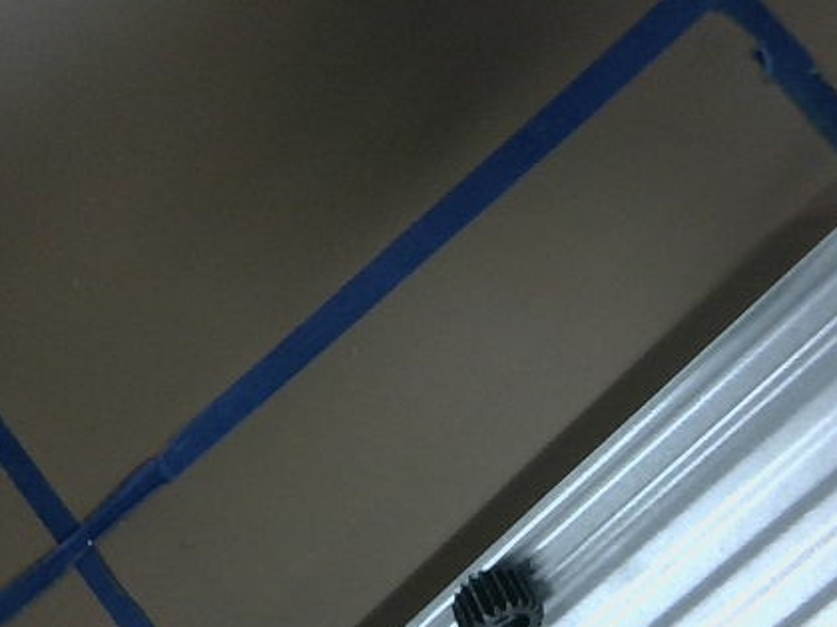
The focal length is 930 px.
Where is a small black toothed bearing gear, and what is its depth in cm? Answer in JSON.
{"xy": [495, 604], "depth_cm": 23.1}
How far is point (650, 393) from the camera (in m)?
0.238
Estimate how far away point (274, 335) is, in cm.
26.2
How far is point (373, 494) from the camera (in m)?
0.258
